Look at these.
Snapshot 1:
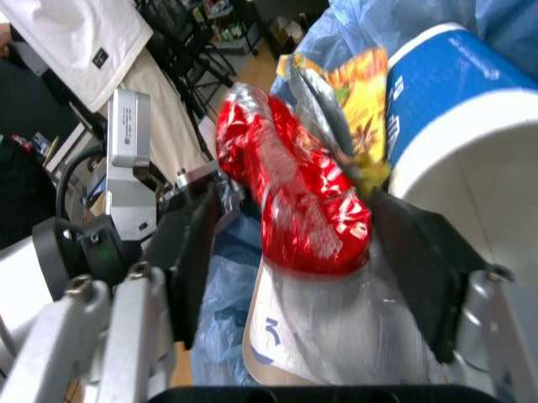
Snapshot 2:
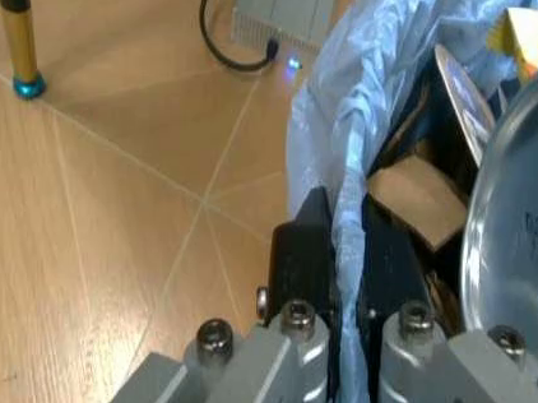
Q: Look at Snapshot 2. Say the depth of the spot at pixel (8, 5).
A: 16.9 inches or so.
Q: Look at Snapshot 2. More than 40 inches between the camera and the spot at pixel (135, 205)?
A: nope
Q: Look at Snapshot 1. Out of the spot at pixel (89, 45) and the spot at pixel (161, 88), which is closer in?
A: It looks like the spot at pixel (89, 45) is nearer.
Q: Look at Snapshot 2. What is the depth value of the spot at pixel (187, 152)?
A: The spot at pixel (187, 152) sits about 20.9 inches away.
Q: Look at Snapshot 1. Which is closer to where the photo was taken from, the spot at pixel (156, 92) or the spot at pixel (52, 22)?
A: The spot at pixel (52, 22), I think.
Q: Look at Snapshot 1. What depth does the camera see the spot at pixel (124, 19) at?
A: Roughly 34.7 inches.
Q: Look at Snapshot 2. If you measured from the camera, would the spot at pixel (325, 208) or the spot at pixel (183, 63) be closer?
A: The spot at pixel (325, 208), I think.
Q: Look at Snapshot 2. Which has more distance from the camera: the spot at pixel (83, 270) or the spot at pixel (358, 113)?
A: That's the spot at pixel (83, 270).
